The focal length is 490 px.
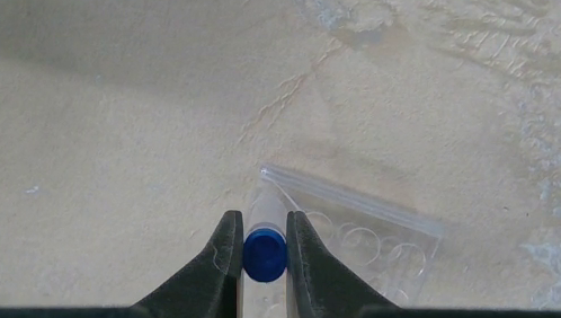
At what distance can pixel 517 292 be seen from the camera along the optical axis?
22.4 centimetres

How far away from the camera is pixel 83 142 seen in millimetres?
219

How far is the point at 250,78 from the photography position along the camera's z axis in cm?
22.0

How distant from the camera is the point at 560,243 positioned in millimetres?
224

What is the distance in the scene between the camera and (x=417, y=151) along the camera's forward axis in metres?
0.222

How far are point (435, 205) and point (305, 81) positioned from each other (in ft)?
0.266

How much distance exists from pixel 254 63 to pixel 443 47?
8.5cm

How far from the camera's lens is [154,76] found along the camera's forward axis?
0.719ft

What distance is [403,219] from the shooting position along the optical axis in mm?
223

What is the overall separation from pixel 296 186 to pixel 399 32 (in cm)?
8.3

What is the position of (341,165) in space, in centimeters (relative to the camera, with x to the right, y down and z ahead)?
(2.8, 0.3, 22.2)

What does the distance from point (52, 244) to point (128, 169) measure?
4.9 centimetres

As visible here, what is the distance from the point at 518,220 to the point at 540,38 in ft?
0.270

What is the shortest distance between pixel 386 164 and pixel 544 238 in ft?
0.264

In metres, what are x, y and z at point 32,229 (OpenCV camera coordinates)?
(-0.114, 0.032, 0.220)

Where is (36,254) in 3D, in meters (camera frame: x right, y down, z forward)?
(-0.112, 0.044, 0.220)

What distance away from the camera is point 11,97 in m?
0.218

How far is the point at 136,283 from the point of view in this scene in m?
0.220
